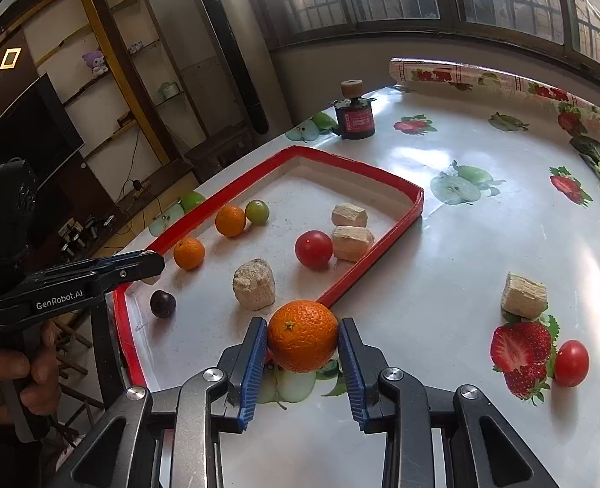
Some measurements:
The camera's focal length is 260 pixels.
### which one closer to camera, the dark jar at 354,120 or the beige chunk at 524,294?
the beige chunk

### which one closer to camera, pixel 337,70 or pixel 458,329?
pixel 458,329

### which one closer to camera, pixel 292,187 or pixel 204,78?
pixel 292,187

